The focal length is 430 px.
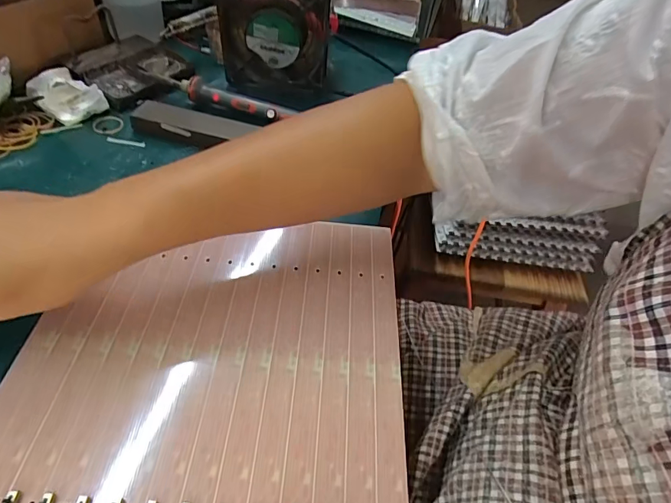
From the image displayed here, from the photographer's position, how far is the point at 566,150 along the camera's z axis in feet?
0.789

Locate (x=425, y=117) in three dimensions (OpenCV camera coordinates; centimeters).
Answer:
(5.7, -8.5, 26.8)

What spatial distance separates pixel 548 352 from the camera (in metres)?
0.327

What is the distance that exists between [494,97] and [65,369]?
0.303m

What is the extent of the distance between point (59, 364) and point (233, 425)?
0.117m

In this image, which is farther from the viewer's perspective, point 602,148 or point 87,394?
point 87,394

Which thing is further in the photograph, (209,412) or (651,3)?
(209,412)

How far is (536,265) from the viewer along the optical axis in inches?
25.70

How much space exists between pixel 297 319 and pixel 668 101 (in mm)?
244

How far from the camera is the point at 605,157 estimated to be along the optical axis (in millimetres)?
238

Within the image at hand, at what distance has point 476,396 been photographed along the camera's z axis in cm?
33.6

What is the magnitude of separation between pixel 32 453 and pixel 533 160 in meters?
0.327

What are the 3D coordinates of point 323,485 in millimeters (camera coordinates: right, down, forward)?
(-7, 128, 239)

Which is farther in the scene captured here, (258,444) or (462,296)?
(462,296)

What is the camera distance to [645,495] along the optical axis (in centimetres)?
17.1

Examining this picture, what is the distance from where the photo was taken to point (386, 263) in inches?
13.91

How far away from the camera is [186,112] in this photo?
43.3cm

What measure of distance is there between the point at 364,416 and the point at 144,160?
12.36 inches

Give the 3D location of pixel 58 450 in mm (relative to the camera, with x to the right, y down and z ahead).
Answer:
(-151, 109, 239)

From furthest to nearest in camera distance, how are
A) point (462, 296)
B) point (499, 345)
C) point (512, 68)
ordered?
point (462, 296) > point (499, 345) > point (512, 68)

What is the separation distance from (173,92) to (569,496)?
509mm

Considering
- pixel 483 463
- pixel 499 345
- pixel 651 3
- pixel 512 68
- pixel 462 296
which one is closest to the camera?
pixel 651 3

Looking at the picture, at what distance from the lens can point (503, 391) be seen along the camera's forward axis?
32.5cm
